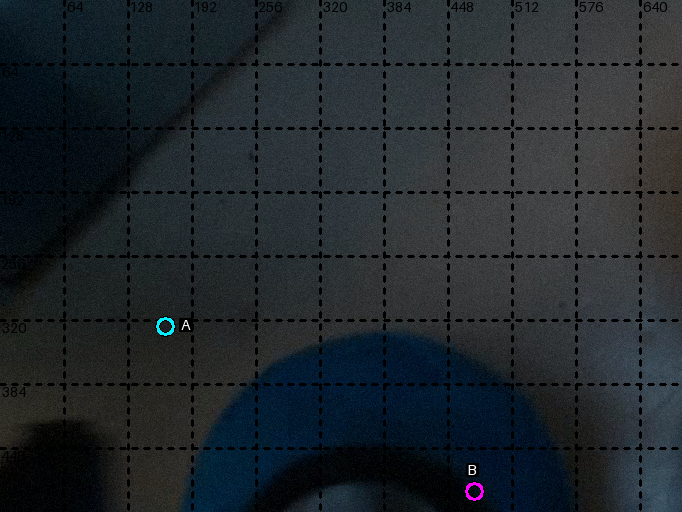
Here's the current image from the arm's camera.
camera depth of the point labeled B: 3.7 inches
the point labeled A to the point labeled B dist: 3.1 inches
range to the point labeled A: 6.4 inches
